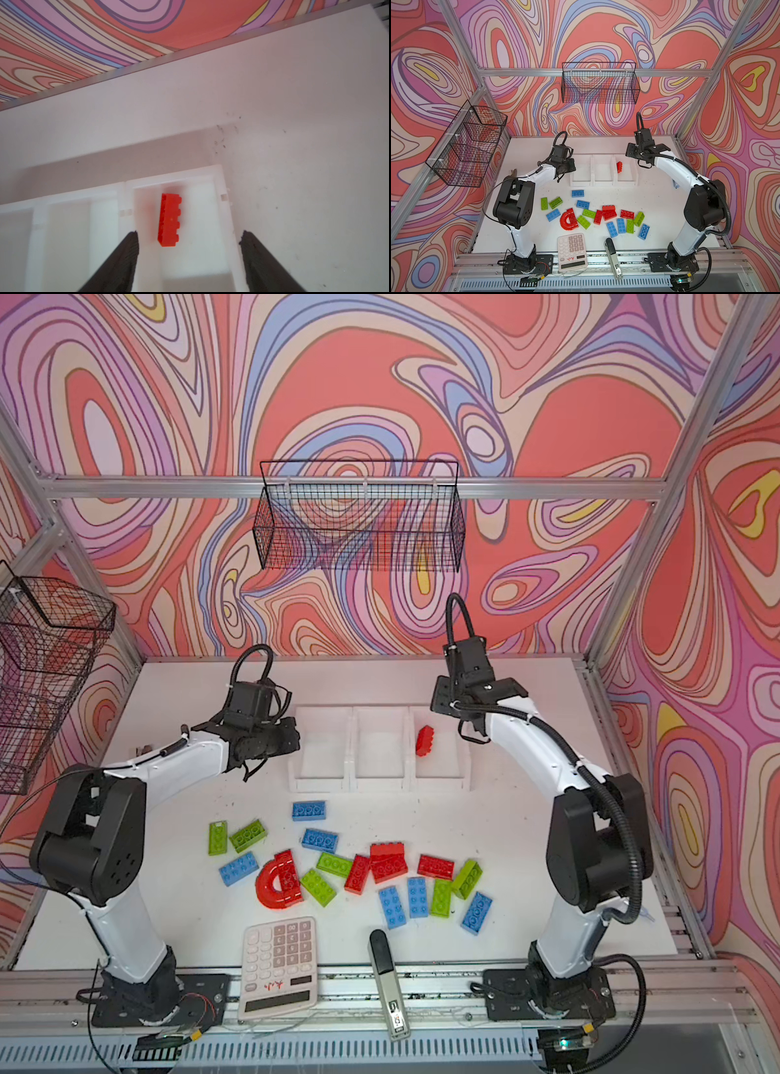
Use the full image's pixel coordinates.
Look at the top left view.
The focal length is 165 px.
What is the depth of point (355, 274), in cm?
20.7
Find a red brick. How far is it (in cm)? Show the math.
Pixel: (168, 220)
Edge pixels: (159, 219), (179, 221)
Size in the image = √((179 − 159)² + (221 − 219)²) = 20 px
Real size ≈ 2.6 cm
Depth = focal length × real size / size in the image = 165 × 2.6 / 20 = 21.4 cm
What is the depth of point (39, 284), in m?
0.192
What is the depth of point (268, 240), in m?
0.232
